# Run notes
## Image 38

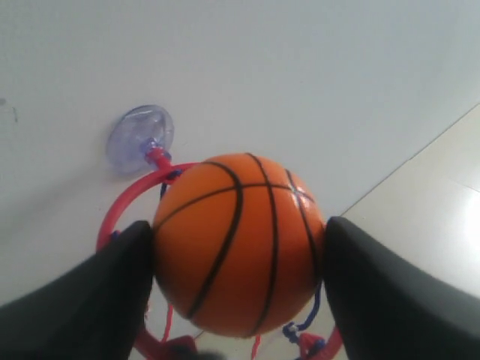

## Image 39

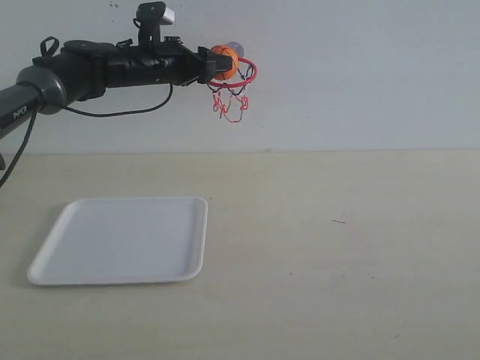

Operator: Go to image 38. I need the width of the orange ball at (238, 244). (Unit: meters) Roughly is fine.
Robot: approximately 0.05 m
